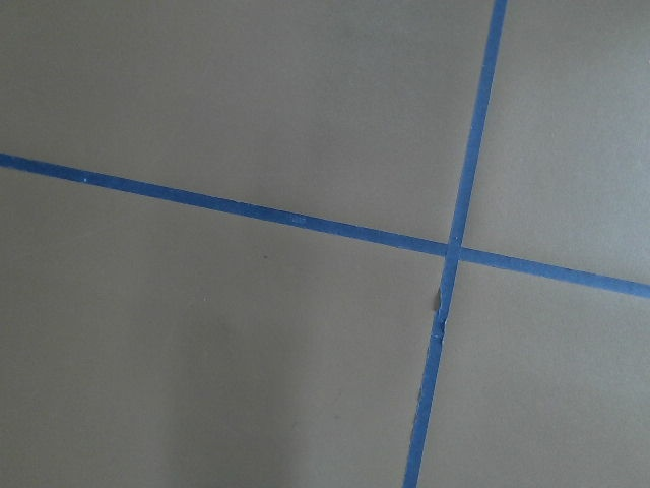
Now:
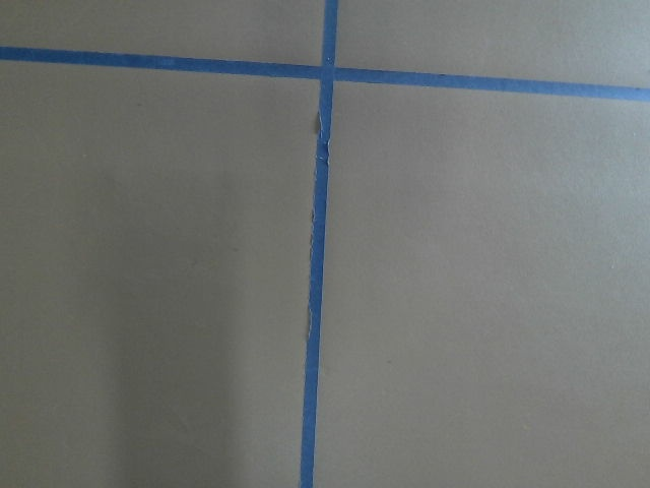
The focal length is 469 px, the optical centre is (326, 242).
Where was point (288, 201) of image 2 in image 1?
[397, 375]
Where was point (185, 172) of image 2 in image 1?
[298, 330]
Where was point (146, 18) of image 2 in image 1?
[285, 175]
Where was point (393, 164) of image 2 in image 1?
[508, 352]
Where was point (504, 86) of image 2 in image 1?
[630, 289]
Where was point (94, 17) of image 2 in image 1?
[236, 167]
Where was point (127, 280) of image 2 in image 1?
[223, 432]
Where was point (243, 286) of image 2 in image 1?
[338, 457]
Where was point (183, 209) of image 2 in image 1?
[290, 368]
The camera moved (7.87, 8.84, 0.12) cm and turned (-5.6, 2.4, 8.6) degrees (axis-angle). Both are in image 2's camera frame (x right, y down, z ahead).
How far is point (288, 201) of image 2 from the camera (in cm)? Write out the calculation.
Same point in image 1: (397, 375)
Lens distortion: small
Corrected for the turn = (397, 375) rotated by (5.6, -2.4, -8.6) degrees = (391, 316)
Disparity in y = 316 − 201 = 115 px
Pixels from centre = 316 − 242 = 74 px
Depth = (focal length × move down − pixels from centre × move ahead) / disparity = (469 × 8.84 − 74 × 0.12) / 115 = (4145.96 − 8.88) / 115 = 4137.08 / 115 = 36.0 cm
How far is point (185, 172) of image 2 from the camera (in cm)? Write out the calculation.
Same point in image 1: (298, 330)
Lens distortion: small
Corrected for the turn = (298, 330) rotated by (5.6, -2.4, -8.6) degrees = (289, 288)
Disparity in y = 288 − 172 = 116 px
Pixels from centre = 288 − 242 = 46 px
Depth = (focal length × move down − pixels from centre × move ahead) / disparity = (469 × 8.84 − 46 × 0.12) / 116 = (4145.96 − 5.52) / 116 = 4140.44 / 116 = 35.7 cm
